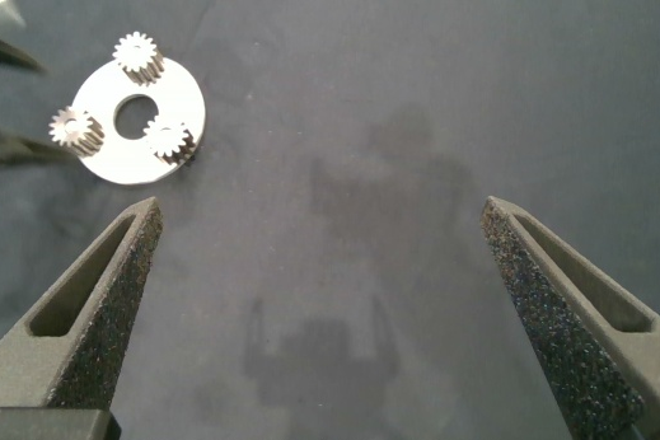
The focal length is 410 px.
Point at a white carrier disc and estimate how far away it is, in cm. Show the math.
Location: (140, 121)
Opposite edges: (101, 124), (205, 117)
Apparent size = √((205 - 101)² + (124 - 117)²) = 104 px
Actual size ≈ 10.5 cm
Depth = focal length × actual size / apparent size = 410 × 10.5 / 104 = 41.4 cm
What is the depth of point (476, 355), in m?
0.348
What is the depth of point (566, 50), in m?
0.393
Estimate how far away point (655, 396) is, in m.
0.064
